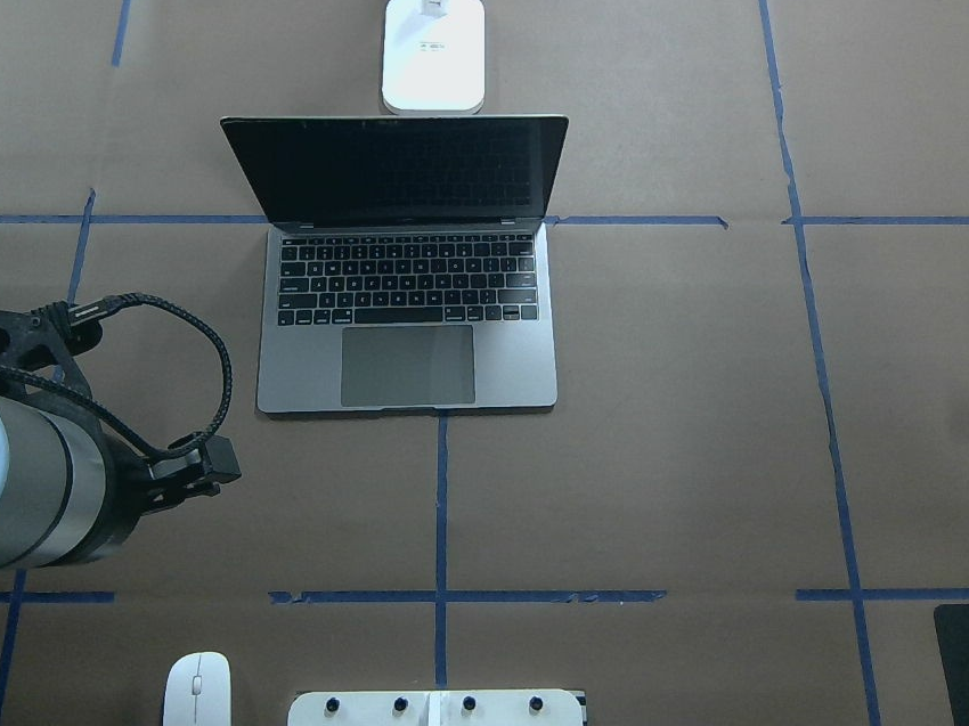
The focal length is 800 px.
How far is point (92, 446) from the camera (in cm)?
39.0
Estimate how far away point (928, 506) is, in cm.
79.0
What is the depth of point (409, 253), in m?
0.871
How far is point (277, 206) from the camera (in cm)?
89.1
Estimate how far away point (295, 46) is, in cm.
98.1
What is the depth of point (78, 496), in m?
0.365
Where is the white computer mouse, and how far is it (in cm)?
(198, 684), 70.7 cm
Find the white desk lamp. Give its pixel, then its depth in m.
(433, 38), 0.960 m
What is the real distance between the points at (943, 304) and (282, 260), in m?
0.719
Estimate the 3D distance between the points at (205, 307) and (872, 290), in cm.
72.3
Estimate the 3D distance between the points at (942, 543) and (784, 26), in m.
0.625
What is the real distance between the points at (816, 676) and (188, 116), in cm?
88.6
